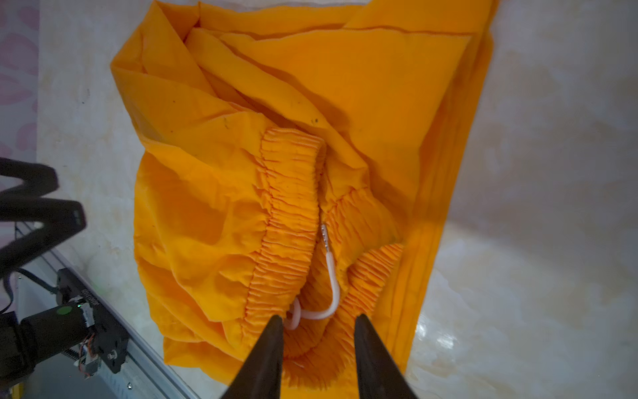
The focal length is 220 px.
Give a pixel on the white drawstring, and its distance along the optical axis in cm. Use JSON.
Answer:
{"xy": [333, 287], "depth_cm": 14.5}

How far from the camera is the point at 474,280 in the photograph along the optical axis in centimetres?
14.8

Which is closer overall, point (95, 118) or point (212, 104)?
point (212, 104)

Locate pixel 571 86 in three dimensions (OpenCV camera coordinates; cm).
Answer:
(13.9, -5.8, 12.2)

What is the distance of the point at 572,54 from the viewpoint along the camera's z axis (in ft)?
0.40

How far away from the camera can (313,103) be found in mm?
164

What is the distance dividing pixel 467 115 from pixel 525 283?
10.3cm

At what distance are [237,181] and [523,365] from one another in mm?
218

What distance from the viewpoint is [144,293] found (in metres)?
0.31

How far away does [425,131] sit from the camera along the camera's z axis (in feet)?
0.45

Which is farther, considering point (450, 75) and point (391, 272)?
point (391, 272)

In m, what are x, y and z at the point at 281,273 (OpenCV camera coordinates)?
(-0.023, 0.045, 0.144)

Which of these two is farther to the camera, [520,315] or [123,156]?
[123,156]

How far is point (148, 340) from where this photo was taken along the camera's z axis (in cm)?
31.3

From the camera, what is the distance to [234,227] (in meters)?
0.16

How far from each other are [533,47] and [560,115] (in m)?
0.04

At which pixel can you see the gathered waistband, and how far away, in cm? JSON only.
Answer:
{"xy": [290, 213], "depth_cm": 14.7}

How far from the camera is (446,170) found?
14.7 centimetres
